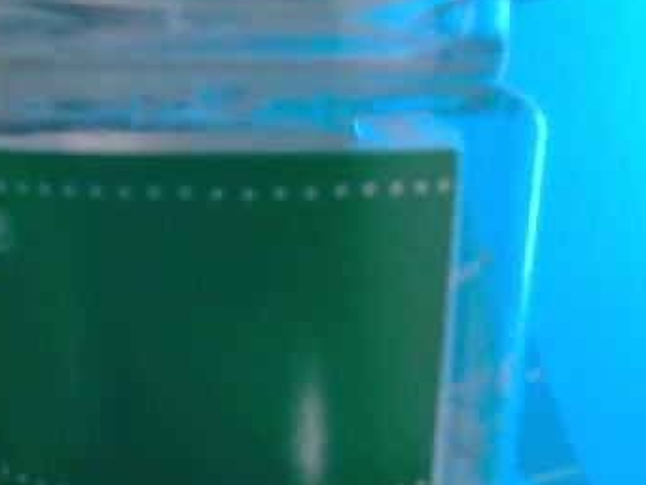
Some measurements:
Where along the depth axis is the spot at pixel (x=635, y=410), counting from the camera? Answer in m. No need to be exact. 0.24m
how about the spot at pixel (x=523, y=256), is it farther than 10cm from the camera yep
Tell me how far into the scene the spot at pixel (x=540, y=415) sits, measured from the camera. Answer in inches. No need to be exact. 10in
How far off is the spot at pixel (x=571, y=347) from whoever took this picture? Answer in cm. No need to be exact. 23cm
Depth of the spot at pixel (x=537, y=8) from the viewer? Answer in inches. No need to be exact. 8in
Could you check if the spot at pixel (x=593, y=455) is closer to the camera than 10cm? nope
